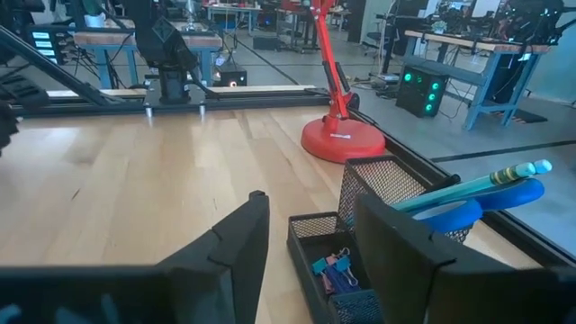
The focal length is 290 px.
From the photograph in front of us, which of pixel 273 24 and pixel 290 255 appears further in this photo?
pixel 273 24

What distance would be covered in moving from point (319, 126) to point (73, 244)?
1.314 ft

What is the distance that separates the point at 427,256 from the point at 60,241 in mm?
353

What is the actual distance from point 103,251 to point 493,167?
2.716 m

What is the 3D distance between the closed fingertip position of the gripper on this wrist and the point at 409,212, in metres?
0.123

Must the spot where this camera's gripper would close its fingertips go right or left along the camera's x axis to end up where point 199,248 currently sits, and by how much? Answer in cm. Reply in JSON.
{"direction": "left", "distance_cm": 3.0}

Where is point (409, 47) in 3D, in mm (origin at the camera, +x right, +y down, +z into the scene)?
(1504, -1435, 3623)

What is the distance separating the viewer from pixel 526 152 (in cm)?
258.6

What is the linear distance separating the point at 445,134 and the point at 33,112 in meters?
3.060

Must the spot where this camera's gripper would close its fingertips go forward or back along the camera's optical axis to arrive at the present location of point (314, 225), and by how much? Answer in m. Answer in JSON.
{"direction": "forward", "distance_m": 0.196}

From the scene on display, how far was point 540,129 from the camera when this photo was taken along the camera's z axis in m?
3.145

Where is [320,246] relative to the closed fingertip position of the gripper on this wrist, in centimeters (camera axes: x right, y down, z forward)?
(2.3, 6.9, 20.0)

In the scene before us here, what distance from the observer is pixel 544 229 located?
166.9cm

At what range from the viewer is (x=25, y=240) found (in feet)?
0.954

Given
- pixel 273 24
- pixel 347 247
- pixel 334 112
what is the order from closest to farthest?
pixel 347 247
pixel 334 112
pixel 273 24

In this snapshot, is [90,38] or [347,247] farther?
[90,38]

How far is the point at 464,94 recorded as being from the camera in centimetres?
327.8

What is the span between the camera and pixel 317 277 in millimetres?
273

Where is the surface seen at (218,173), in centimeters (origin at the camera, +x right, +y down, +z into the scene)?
(-10.4, 1.5, 43.1)

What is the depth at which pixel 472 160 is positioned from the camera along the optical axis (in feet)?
7.871

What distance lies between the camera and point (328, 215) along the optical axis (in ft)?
1.002

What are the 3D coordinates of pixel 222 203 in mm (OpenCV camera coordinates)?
(-83, 52, 370)

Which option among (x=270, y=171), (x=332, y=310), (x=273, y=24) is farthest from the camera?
(x=273, y=24)

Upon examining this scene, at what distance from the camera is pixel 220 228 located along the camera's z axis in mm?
75

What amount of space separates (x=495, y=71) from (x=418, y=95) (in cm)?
73.6

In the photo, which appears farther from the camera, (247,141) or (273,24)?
(273,24)

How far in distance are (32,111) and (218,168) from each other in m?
0.413
